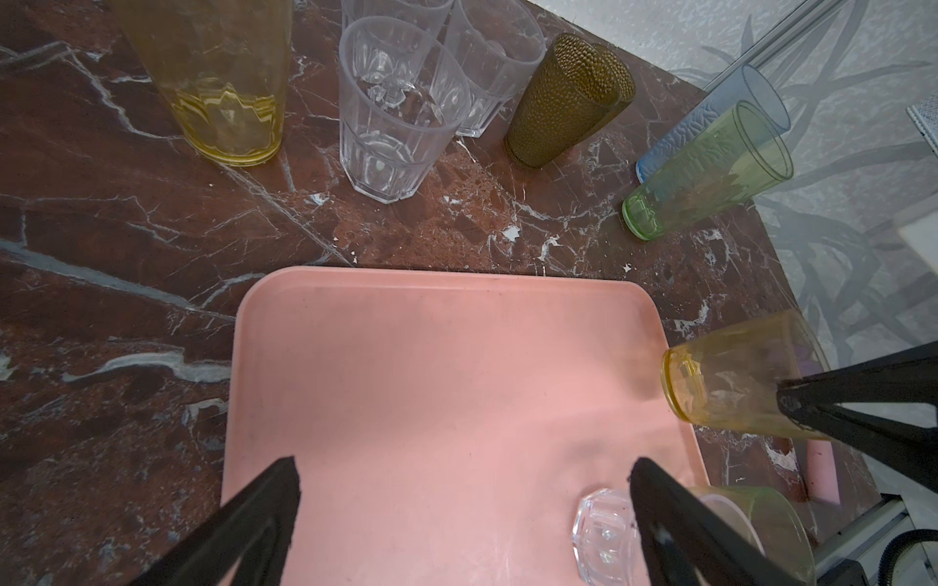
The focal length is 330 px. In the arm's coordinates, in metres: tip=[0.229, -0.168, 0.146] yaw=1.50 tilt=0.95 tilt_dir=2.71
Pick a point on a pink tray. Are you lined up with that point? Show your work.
Pink tray: pixel (457, 399)
Where the gripper would land if lowered straight down: (369, 461)
Gap right in the image ≈ 0.061 m
Gap up in the image ≈ 0.037 m
Image right, in the arm's axes = (cos(yaw), sin(yaw)) = (cos(1.50), sin(1.50)) = (0.071, 0.997)
Image up, in the arm's axes = (-sin(yaw), cos(yaw)) = (-0.997, 0.071)
Move = gap right × image right + gap up × image up = 0.061 × (0.071, 0.997) + 0.037 × (-0.997, 0.071) = (-0.033, 0.063) m
Target = tip + move = (0.229, -0.168) + (-0.033, 0.063) = (0.196, -0.105) m
Distance to move = √((-0.033)² + 0.063²) = 0.071 m
Lined up (within 0.02 m)? 0.071 ≥ 0.02, so no
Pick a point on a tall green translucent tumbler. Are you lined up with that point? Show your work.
Tall green translucent tumbler: pixel (734, 161)
Where the gripper would land if lowered straight down: (369, 461)
Gap right in the image ≈ 0.283 m
Gap up in the image ≈ 0.231 m
Image right, in the arm's axes = (cos(yaw), sin(yaw)) = (cos(1.50), sin(1.50)) = (0.071, 0.997)
Image up, in the arm's axes = (-sin(yaw), cos(yaw)) = (-0.997, 0.071)
Move = gap right × image right + gap up × image up = 0.283 × (0.071, 0.997) + 0.231 × (-0.997, 0.071) = (-0.210, 0.299) m
Target = tip + move = (0.229, -0.168) + (-0.210, 0.299) = (0.019, 0.131) m
Distance to move = √((-0.210)² + 0.299²) = 0.365 m
Lined up (within 0.02 m)? 0.365 ≥ 0.02, so no
